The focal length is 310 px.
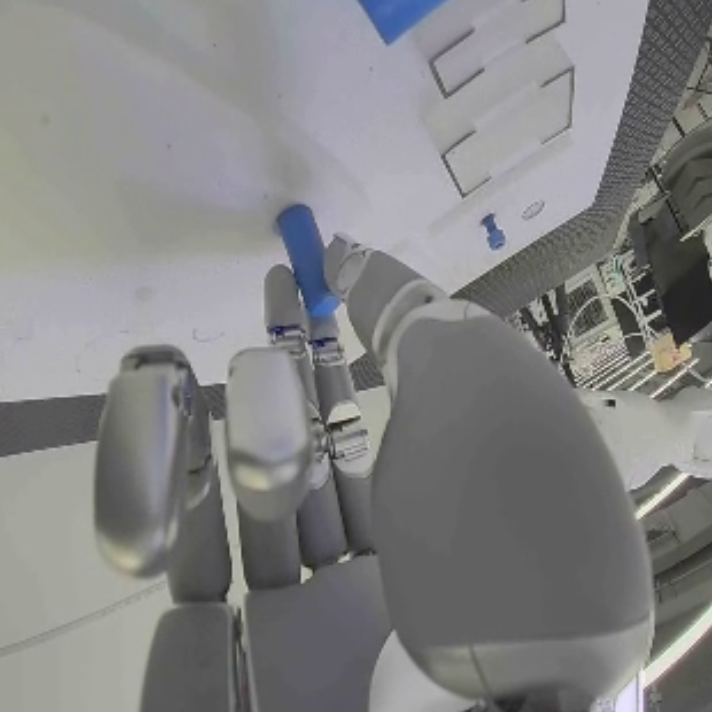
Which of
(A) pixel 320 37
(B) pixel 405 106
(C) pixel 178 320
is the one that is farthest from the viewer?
(C) pixel 178 320

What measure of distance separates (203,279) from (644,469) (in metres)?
0.507

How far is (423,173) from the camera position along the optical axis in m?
0.151

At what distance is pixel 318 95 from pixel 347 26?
0.023 metres

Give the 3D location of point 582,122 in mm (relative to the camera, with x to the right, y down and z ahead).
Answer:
(136, -120, 138)

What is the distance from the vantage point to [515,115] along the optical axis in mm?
117

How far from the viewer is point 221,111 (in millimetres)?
88

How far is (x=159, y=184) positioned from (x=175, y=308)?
79 millimetres

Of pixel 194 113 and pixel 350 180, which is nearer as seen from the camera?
pixel 194 113

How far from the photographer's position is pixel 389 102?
0.354 ft

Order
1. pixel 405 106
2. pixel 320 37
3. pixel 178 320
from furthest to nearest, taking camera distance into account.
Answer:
pixel 178 320 → pixel 405 106 → pixel 320 37

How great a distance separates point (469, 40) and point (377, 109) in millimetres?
42

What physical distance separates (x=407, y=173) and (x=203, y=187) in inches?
3.82

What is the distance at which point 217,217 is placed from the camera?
0.415 feet

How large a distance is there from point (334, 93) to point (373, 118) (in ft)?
0.070

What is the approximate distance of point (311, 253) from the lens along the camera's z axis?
12.5 centimetres

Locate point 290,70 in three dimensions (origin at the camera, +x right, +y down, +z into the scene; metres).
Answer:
(-0.024, -0.075, 0.086)

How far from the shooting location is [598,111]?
0.132m

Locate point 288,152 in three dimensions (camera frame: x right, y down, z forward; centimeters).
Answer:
(-2.9, -6.5, 11.4)

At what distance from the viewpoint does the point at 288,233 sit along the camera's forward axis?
130 millimetres

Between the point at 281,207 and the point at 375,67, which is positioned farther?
the point at 281,207

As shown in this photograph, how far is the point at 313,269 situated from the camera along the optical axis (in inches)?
4.91

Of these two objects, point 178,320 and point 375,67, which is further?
point 178,320
